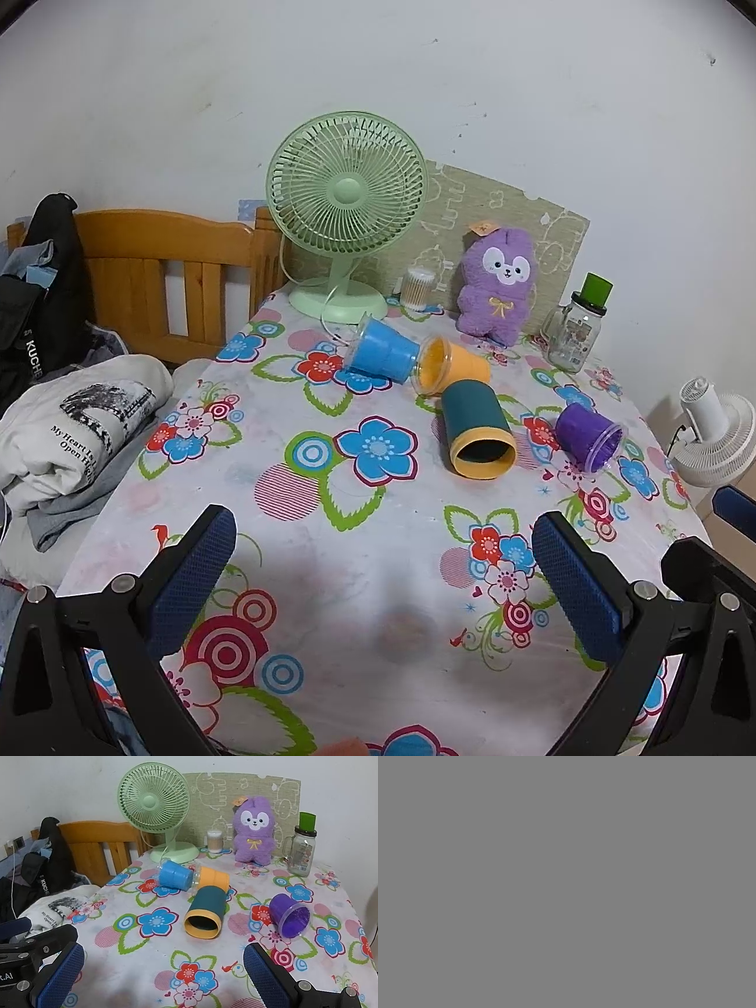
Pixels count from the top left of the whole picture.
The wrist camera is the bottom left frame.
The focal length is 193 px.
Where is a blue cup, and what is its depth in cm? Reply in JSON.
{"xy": [176, 875], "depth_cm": 46.4}
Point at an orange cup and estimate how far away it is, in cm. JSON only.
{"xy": [213, 877], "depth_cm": 41.9}
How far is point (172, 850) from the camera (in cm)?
66.3
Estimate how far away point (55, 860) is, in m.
0.894
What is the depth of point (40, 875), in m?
0.856
